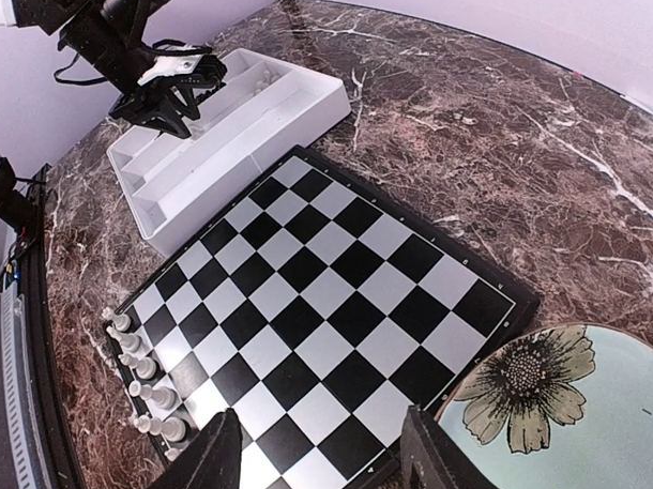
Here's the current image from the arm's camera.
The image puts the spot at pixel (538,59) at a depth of 15 inches.
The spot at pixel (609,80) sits 13 inches from the camera.
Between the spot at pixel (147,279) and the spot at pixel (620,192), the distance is 18 inches.
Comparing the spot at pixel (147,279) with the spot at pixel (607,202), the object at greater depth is the spot at pixel (147,279).
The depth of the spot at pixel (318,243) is 12 inches.
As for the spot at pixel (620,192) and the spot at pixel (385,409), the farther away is the spot at pixel (620,192).
